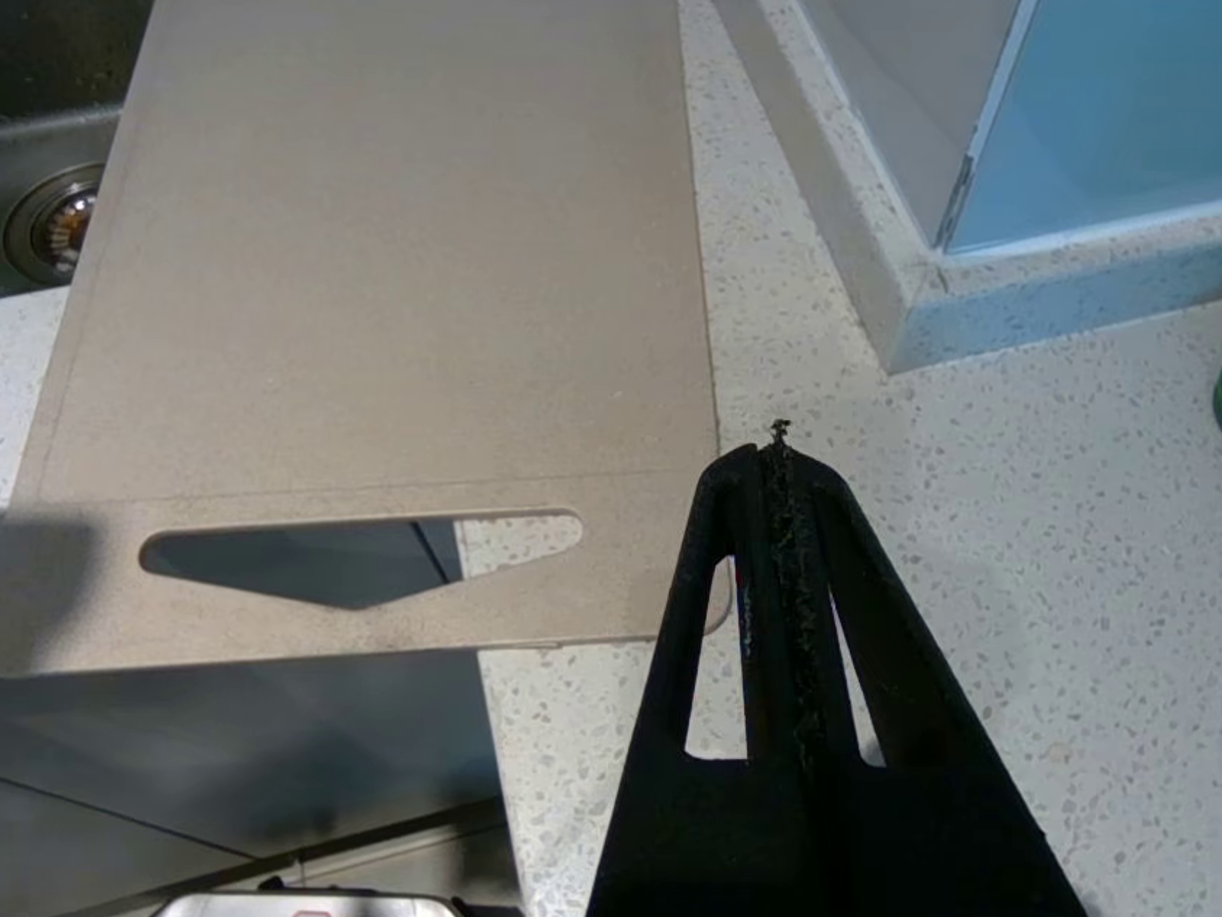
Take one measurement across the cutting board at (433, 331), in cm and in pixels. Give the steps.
Real span ≈ 25.7 cm
Opposite edges: (60, 331), (708, 331)
Span in pixels = 708 - 60 = 648 px
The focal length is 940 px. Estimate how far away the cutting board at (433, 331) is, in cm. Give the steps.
Distance = focal length * real span / span in pixels = 940 * 25.7 / 648 = 37.3 cm
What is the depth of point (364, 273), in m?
0.383
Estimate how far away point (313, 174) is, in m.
0.407
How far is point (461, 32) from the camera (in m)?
0.450
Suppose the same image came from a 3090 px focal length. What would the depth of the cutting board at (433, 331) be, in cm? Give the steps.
Distance = focal length * real span / span in pixels = 3090 * 25.7 / 648 = 122.6 cm
